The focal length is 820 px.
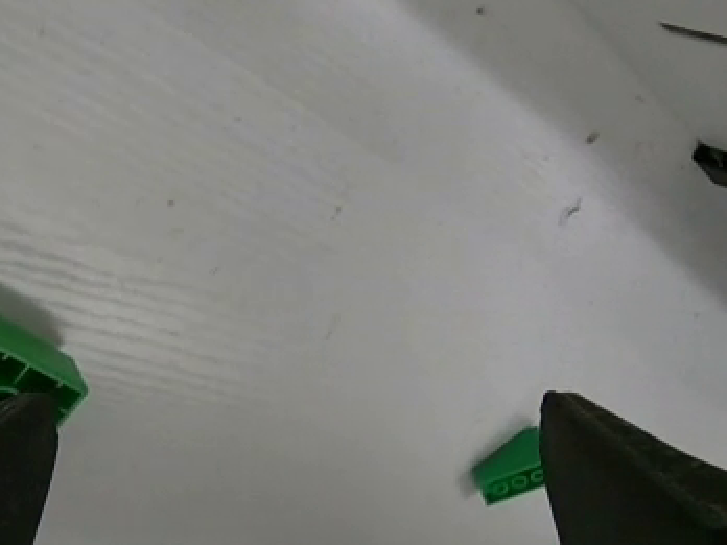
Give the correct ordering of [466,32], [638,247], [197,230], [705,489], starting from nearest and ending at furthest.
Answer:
[705,489]
[197,230]
[466,32]
[638,247]

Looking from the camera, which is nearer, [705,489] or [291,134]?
[705,489]

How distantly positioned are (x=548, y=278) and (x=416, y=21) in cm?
11.7

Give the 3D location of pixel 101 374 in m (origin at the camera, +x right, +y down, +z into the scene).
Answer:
(-0.075, 0.029, 0.229)

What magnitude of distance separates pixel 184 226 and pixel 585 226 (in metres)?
0.157

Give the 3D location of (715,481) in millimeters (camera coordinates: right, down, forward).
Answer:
(42, 25, 98)

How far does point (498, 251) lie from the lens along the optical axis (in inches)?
11.46

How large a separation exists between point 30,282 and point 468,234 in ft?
0.469

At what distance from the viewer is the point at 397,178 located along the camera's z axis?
0.840ft

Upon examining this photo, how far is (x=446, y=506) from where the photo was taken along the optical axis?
0.335 metres

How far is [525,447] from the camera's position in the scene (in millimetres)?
334

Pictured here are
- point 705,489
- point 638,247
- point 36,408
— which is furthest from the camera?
point 638,247

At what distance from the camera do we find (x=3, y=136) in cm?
19.1

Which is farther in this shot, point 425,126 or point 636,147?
point 636,147

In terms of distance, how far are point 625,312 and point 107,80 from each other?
0.233 meters

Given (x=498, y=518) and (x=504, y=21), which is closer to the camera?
(x=504, y=21)

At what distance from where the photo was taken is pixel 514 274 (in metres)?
0.301

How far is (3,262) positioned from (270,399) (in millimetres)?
98

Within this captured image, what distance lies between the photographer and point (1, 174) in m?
0.194

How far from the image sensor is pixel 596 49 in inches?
10.91

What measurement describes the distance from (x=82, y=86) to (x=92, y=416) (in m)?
0.095

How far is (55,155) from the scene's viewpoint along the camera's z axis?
0.653 feet

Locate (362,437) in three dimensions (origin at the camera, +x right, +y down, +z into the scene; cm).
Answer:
(-0.1, 6.0, 29.3)
